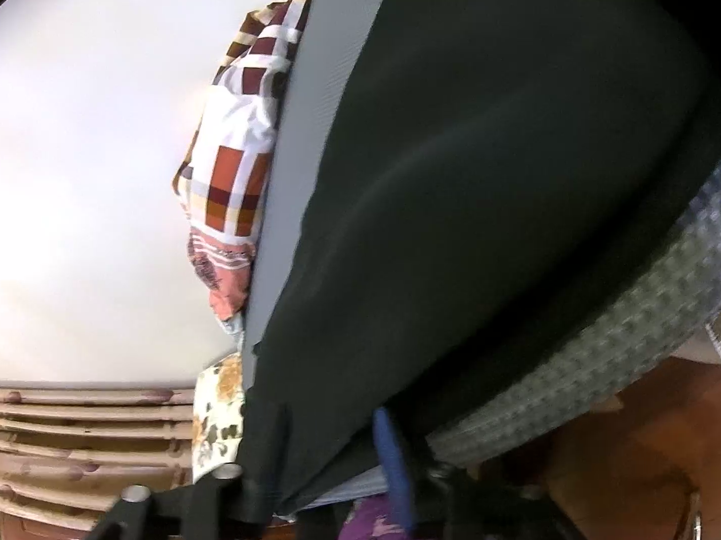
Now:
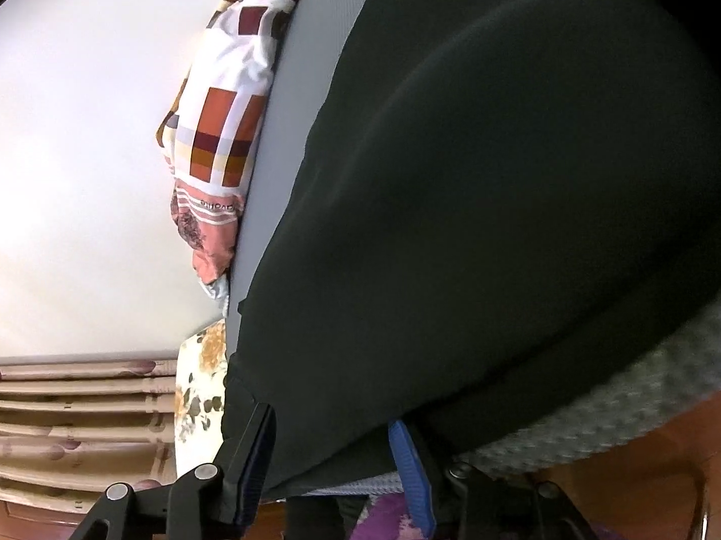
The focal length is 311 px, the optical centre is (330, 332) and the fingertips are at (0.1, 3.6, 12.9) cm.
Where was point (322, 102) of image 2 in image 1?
[315, 179]
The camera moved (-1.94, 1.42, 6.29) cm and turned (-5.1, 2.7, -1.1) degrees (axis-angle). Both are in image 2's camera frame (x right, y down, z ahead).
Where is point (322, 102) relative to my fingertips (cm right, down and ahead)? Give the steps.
Same point in image 1: (315, 179)
Lens distortion: too large to triangulate
Estimated depth ~ 20.6 cm
Right of the camera ~ -0.6 cm
Down from the camera ~ -19.1 cm
Offset = (right, down, depth) - fingertips = (-0.6, -19.1, 20.6) - (0.1, 3.6, 12.9) = (-0.7, -22.7, 7.7) cm
Between the fingers? no
